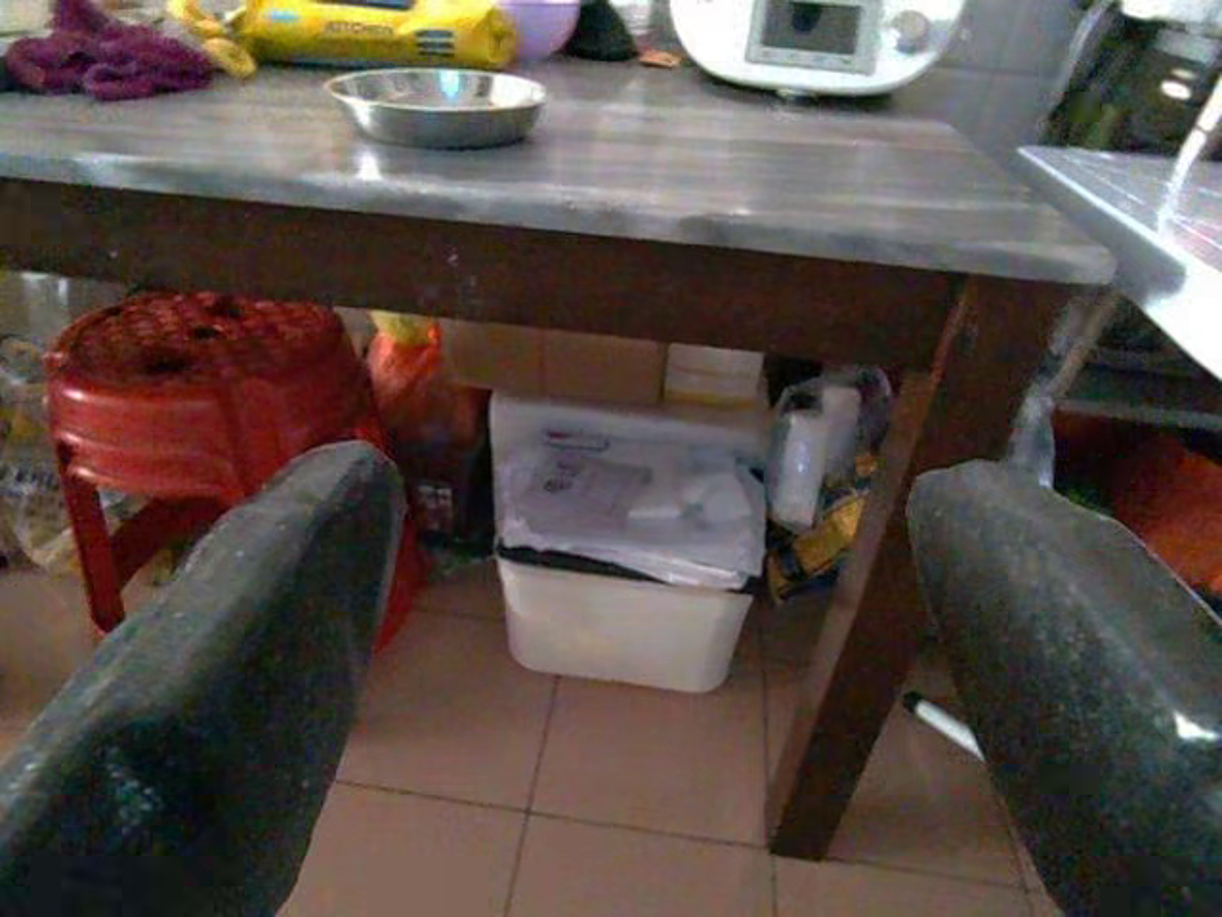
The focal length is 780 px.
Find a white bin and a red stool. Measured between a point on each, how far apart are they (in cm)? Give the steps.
White bin: at (587, 625), depth ≈ 95.7 cm
Red stool: at (184, 400), depth ≈ 72.2 cm
Difference in the image plane ≈ 45.4 cm
Depth difference = 95.7 − 72.2 = 23.5 cm
Straight-line distance = √(difference in the image plane² + depth difference²) = √(45.4² + 23.5²) = 51.1 cm
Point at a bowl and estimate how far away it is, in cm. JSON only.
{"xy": [537, 29], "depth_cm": 83.2}
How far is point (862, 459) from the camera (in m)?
0.942
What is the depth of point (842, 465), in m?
0.975
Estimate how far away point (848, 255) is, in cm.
43.2
